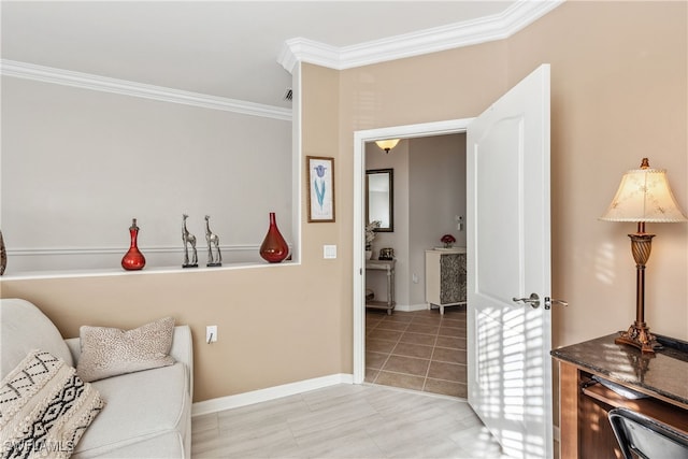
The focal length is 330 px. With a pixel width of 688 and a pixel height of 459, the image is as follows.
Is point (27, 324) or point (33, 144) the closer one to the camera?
point (27, 324)

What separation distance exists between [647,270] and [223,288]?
7.81ft

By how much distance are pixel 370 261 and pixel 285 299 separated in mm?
2384

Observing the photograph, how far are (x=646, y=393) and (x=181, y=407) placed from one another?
1757 millimetres

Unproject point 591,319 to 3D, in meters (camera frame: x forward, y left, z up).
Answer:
(1.73, -1.28, -0.47)

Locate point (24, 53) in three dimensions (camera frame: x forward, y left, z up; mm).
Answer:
(2680, 2562, 1412)

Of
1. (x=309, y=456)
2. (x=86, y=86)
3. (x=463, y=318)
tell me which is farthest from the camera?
(x=463, y=318)

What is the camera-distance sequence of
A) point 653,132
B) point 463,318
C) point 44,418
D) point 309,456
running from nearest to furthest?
1. point 44,418
2. point 653,132
3. point 309,456
4. point 463,318

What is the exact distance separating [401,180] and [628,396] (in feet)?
13.1

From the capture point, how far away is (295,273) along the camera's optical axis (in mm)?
2582

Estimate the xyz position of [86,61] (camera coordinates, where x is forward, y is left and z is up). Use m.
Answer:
(2.83, 2.18, 1.42)

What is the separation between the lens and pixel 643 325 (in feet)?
4.41

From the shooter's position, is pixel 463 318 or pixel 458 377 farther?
pixel 463 318

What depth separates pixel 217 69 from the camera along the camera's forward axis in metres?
2.98

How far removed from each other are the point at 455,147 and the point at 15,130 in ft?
16.6

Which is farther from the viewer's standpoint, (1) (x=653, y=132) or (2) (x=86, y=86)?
(2) (x=86, y=86)

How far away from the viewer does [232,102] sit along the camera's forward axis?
3.73m

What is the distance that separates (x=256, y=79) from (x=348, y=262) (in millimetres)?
1968

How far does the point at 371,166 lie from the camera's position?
507 centimetres

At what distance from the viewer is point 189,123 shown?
3.59m

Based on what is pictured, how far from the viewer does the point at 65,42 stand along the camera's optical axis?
2.52 meters

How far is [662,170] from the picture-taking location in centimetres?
133

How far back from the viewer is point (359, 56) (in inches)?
103
